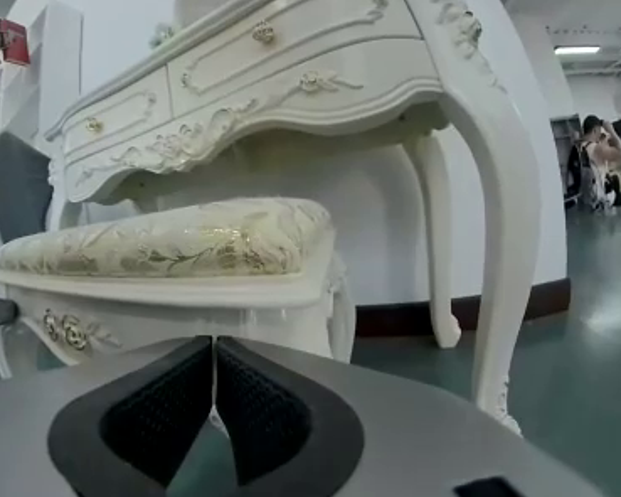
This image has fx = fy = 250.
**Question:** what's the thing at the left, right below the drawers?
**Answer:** It's a cushioned stool with floral fabric on a white carved base.

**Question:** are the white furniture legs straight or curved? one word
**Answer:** Curved

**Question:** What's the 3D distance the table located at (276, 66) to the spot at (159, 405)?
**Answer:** 37.4cm

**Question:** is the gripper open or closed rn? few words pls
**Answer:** closed, fingers touching

